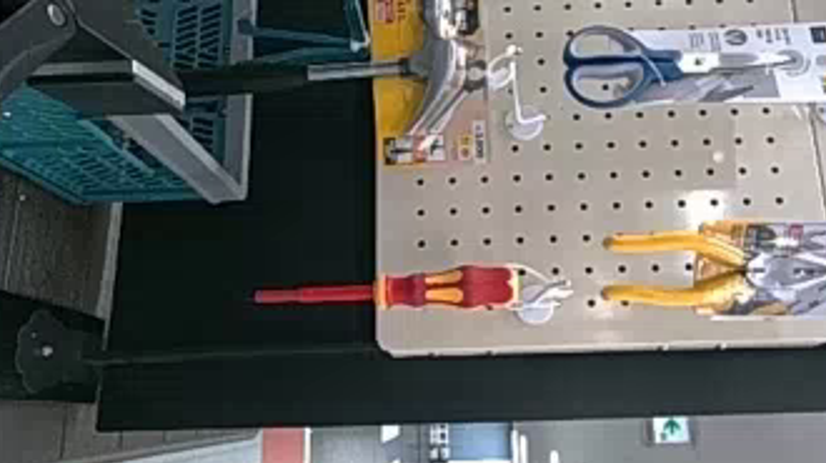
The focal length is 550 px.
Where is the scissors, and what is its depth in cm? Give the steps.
Pixel: (627, 66)
Edge pixels: (566, 67), (774, 67)
Size in pixels = 774 - 566 = 208 px
Physical size: about 15.8 cm
Distance from the camera = focal length * physical size / size in pixels = 550 * 15.8 / 208 = 41.8 cm
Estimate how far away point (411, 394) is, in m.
0.472
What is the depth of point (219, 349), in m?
0.472
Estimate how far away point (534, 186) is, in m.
0.488
